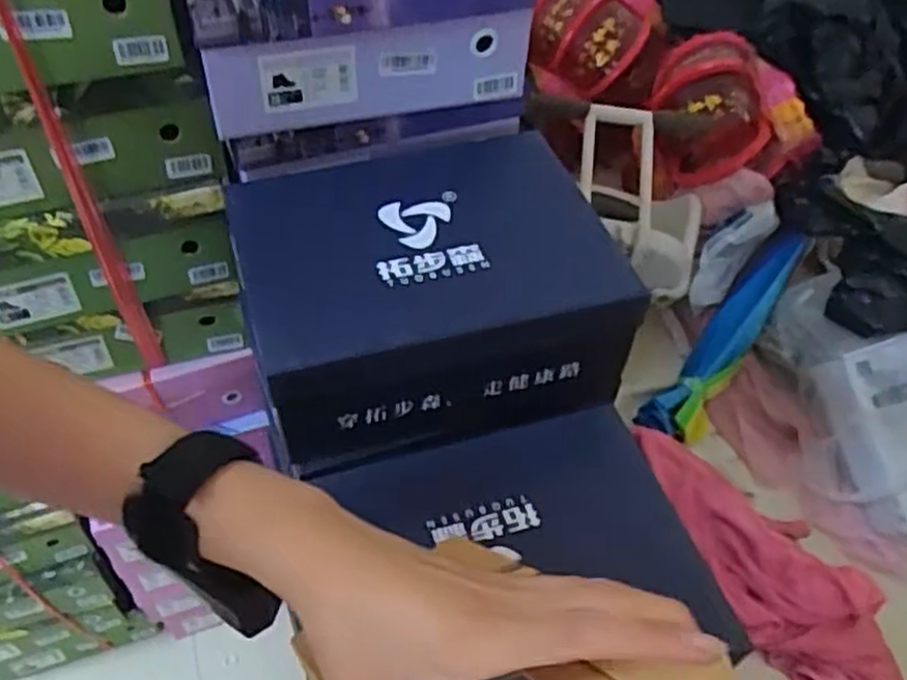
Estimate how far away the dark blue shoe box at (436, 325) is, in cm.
67.9
